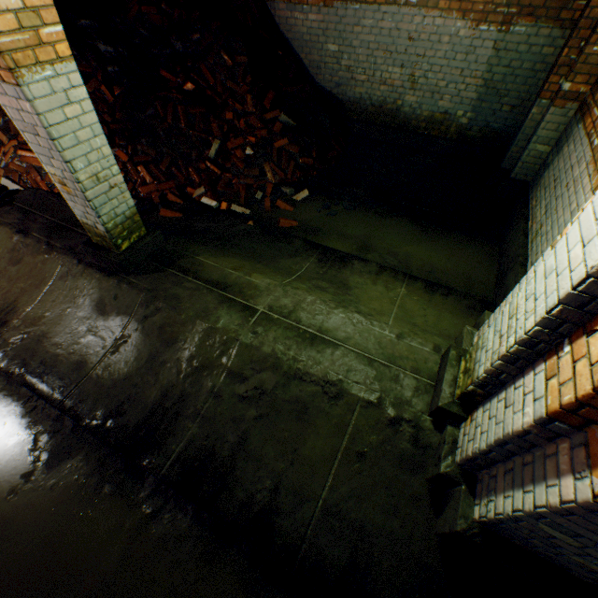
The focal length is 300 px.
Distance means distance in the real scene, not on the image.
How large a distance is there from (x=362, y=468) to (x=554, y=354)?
1.63m

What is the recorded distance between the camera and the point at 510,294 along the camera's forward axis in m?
2.37

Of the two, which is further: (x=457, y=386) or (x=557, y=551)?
(x=457, y=386)

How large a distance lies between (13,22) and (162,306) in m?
2.27

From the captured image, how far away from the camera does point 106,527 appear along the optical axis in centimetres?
234

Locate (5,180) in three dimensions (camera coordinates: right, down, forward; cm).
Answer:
(-439, -177, 447)

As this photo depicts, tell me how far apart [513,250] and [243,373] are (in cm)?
372

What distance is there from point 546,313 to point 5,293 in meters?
5.21

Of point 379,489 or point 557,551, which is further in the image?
point 379,489

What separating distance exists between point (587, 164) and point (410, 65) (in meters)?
3.37

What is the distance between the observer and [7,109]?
93.5 inches

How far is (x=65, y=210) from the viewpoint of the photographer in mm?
4207

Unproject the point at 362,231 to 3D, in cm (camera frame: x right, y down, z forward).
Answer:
(101, -109, 480)

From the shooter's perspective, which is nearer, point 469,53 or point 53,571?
point 53,571

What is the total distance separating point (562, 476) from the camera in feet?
4.46

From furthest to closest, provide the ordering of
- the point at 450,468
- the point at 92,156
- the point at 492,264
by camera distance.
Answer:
the point at 492,264, the point at 92,156, the point at 450,468

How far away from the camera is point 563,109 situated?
4.02m

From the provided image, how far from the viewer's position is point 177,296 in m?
3.24

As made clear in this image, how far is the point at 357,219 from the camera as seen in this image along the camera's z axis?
502 cm

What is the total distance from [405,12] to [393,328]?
496 cm

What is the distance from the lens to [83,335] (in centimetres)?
323

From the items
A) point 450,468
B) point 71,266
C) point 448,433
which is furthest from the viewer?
point 71,266

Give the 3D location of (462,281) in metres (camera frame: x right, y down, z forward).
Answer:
(2.25, -0.24, 4.12)
